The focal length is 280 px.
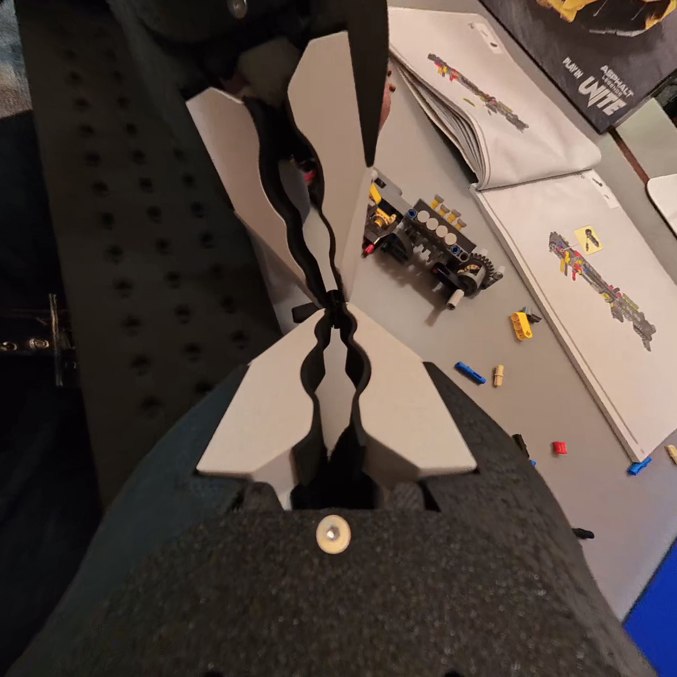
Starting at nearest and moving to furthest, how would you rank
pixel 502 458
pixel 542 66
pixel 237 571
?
pixel 237 571
pixel 502 458
pixel 542 66

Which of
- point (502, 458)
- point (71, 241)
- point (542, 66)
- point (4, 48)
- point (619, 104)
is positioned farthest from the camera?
point (4, 48)

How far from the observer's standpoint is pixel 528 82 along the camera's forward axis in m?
0.356

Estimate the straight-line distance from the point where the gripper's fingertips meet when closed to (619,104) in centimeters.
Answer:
47.3

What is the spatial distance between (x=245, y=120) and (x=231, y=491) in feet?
0.416

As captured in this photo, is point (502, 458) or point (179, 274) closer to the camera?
point (502, 458)

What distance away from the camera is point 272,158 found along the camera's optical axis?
127 millimetres

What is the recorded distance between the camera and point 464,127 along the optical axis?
26.1cm

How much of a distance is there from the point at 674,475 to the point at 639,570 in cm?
8.8

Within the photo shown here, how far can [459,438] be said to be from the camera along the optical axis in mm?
71

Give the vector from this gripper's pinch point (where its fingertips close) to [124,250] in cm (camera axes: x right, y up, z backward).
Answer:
(-11.6, 3.3, -0.2)

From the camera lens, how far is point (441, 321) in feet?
0.721

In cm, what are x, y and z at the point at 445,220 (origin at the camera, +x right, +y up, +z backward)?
(7.9, 8.6, -20.8)

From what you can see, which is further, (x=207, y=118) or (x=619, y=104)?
(x=619, y=104)

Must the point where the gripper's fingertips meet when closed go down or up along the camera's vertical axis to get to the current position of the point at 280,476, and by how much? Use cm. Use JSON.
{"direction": "down", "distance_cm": 4.8}

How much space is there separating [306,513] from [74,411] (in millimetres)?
237

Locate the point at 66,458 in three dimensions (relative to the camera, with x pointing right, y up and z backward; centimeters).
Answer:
(-18.8, -8.3, -19.7)

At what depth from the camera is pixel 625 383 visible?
0.246 metres

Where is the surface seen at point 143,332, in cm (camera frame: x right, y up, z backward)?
(-10.0, 0.3, -14.5)

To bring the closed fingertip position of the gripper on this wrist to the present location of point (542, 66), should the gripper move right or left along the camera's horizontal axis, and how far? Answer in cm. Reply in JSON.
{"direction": "right", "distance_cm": 27.2}

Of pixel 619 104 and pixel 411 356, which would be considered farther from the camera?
pixel 619 104

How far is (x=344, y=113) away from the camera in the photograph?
0.347 feet

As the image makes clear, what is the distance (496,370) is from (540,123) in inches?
12.12

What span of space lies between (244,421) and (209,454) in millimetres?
11

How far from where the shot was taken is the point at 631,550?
0.202 metres

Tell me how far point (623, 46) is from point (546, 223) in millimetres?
248

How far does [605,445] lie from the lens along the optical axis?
0.224 metres
